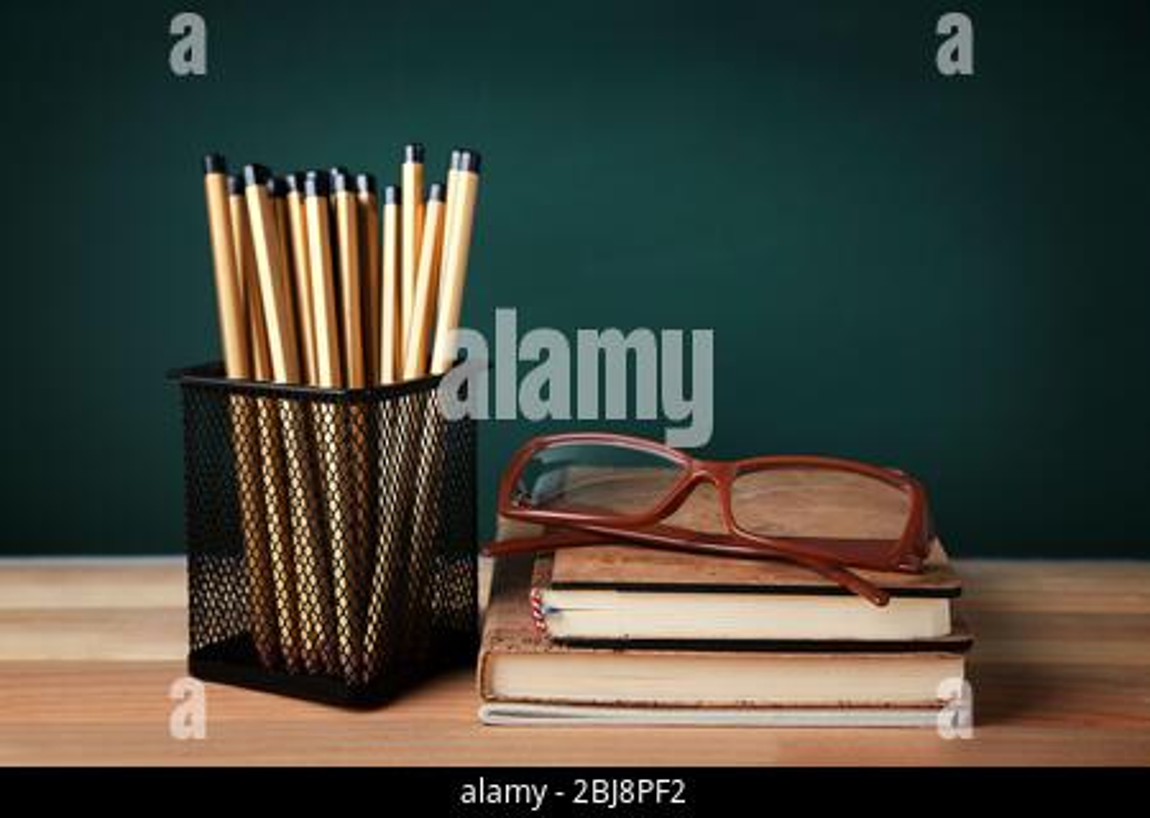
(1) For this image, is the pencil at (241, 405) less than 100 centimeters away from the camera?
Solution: yes
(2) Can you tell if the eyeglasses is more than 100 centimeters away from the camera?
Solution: no
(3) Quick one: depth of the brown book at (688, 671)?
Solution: 68.0 centimeters
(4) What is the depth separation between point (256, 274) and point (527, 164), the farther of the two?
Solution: 17.6 centimeters
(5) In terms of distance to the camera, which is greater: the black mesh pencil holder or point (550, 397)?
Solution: point (550, 397)
